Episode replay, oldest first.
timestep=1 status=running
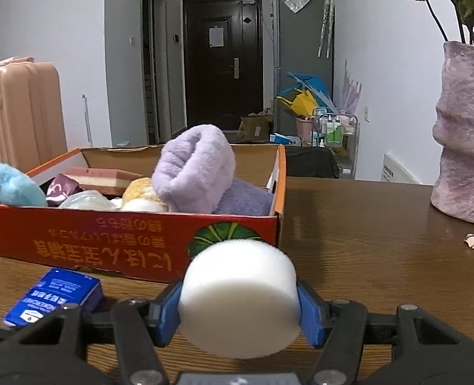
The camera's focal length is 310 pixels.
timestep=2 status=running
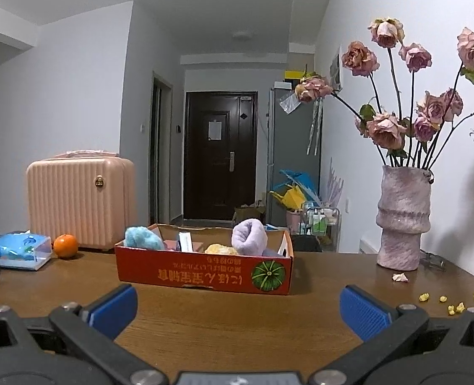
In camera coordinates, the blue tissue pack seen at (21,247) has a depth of 55.7 centimetres.
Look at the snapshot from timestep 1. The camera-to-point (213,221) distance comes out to 22.3 centimetres.
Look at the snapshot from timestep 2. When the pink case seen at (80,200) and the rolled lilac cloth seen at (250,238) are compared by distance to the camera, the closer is the rolled lilac cloth.
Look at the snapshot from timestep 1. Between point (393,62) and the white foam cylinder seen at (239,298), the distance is 139.1 centimetres.
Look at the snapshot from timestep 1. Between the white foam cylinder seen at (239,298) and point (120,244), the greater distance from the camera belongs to point (120,244).
